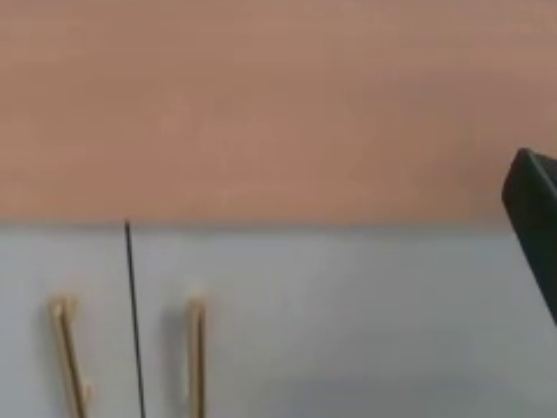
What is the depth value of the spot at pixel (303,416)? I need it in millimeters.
roughly 555 millimeters

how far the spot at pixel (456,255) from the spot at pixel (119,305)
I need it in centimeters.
roughly 19.6 centimeters

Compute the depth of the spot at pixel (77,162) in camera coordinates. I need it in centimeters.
roughly 41.2 centimeters

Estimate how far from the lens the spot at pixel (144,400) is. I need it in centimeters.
roughly 52.6 centimeters

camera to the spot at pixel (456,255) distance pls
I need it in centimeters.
roughly 42.9 centimeters

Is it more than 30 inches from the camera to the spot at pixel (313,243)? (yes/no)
no

